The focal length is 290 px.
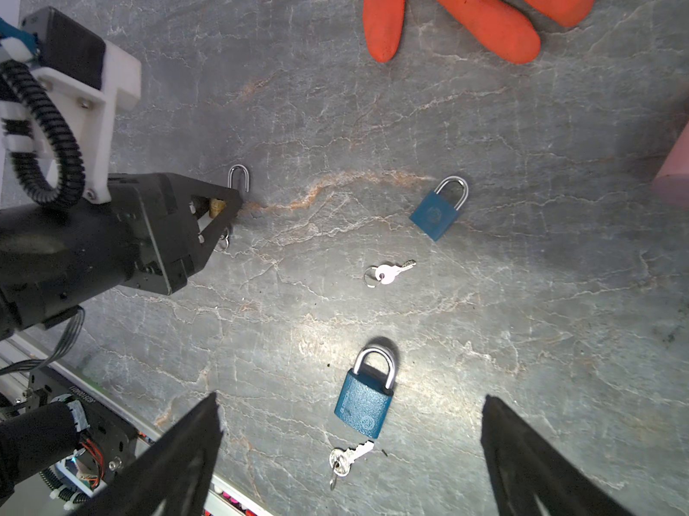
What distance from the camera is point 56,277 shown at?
0.496 feet

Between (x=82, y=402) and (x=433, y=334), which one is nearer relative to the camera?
(x=433, y=334)

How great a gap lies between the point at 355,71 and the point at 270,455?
319 millimetres

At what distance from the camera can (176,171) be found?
0.299 m

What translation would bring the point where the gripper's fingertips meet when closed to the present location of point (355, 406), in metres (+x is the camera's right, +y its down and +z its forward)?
(0.008, 0.058, 0.126)

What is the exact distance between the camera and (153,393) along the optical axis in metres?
0.325

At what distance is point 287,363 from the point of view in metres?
0.259

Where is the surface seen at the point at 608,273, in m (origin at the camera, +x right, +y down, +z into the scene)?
(0.160, 0.009, 0.172)

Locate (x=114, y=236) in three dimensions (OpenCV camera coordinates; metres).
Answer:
(-0.136, -0.012, 0.174)

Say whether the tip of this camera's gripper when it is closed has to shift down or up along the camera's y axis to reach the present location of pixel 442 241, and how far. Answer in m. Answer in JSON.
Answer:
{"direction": "up", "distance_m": 0.059}

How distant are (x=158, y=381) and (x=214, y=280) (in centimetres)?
13.2

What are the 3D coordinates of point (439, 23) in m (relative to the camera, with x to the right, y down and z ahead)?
(0.067, -0.156, 0.200)

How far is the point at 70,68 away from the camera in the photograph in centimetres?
15.3

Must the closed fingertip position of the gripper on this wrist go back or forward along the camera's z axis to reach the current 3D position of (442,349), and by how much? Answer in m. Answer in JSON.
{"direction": "forward", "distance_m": 0.114}

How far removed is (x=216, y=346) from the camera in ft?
0.948

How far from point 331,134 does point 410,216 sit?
9.4cm

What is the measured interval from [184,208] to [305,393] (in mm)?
169

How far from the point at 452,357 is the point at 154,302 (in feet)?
0.998

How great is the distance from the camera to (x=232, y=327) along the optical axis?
11.04 inches

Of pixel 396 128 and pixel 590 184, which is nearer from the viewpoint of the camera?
pixel 590 184

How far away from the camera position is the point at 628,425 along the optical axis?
0.173 m

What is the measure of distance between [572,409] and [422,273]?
12.1 cm

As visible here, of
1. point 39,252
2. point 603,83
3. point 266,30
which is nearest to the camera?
point 39,252

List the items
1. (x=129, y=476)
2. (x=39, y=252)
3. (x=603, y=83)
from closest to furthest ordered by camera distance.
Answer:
(x=129, y=476), (x=39, y=252), (x=603, y=83)

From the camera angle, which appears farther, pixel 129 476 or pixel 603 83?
pixel 603 83

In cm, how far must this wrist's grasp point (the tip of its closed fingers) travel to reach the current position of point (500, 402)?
4.7

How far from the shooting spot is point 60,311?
158 millimetres
